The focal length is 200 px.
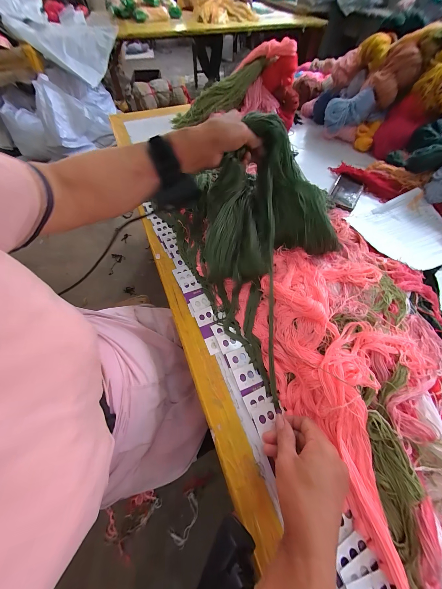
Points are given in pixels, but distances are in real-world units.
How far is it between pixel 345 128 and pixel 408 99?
15.8 cm

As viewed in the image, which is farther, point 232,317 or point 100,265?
point 100,265

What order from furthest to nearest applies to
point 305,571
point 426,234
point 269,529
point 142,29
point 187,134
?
1. point 142,29
2. point 426,234
3. point 187,134
4. point 269,529
5. point 305,571

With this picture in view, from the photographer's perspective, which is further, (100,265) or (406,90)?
(100,265)

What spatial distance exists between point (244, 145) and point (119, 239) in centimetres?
126.9

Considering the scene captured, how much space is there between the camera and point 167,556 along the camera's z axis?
2.446ft

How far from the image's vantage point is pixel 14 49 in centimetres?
144.4

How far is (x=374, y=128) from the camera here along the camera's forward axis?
2.274ft

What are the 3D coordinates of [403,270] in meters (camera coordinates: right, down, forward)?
(0.332, -0.044, 0.366)

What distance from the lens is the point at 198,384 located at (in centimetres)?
32.2

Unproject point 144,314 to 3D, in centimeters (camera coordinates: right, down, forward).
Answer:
(-18.0, 4.6, 47.4)

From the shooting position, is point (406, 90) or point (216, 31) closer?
point (406, 90)

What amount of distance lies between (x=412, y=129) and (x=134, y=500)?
61.41 inches

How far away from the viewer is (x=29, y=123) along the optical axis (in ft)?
5.881

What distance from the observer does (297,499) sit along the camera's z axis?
19.2 cm

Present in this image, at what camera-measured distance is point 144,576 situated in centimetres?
71.2

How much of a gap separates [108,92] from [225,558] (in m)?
2.878

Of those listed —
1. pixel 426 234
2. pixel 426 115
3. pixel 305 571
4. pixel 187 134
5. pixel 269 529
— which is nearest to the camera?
pixel 305 571

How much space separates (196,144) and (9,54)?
2.389m

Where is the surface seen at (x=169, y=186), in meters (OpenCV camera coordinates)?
(-0.081, -0.171, 0.317)

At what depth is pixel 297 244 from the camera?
1.241 feet

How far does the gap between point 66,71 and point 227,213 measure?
2.453 m

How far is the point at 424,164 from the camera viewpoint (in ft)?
1.748
